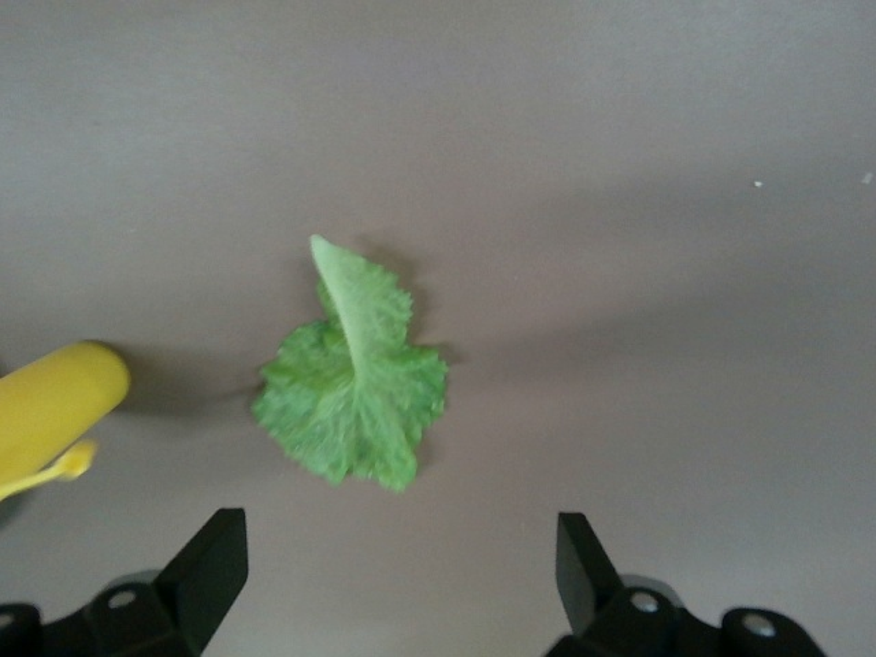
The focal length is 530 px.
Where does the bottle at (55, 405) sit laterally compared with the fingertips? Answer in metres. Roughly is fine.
Left: 0.19 m

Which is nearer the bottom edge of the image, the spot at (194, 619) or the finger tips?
The spot at (194, 619)

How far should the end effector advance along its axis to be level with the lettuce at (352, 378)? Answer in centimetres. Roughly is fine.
16 cm

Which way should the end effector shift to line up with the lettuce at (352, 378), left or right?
Left

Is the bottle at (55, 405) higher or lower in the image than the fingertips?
Higher

